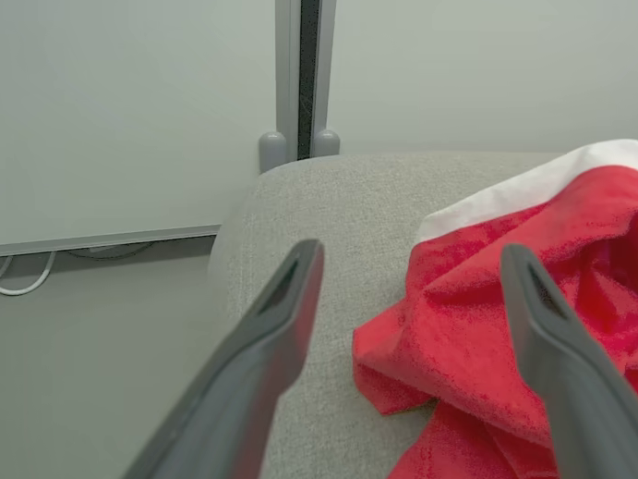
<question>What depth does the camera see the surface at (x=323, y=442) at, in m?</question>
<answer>0.215 meters.</answer>
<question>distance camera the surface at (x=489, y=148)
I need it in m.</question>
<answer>0.764 meters.</answer>
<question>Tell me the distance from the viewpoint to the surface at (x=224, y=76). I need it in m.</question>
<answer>0.621 meters.</answer>
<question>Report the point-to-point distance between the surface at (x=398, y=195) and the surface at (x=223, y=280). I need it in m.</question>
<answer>0.146 meters.</answer>
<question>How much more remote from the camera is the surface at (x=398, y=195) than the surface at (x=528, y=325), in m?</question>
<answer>0.286 meters.</answer>
